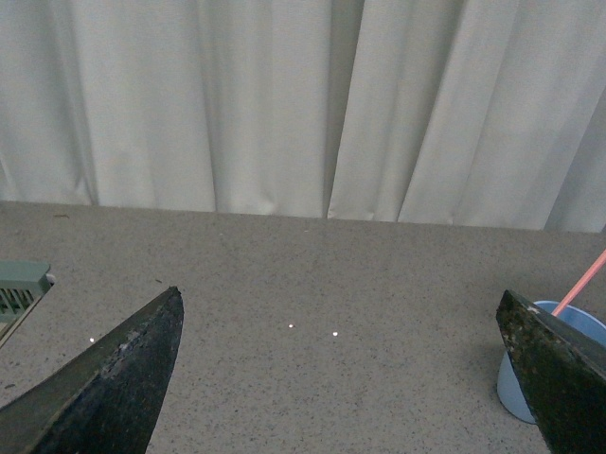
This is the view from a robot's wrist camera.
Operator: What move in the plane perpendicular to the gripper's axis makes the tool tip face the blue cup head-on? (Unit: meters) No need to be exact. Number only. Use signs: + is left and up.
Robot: -0.25, -0.18
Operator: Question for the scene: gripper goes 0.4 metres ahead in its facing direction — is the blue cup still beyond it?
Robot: No
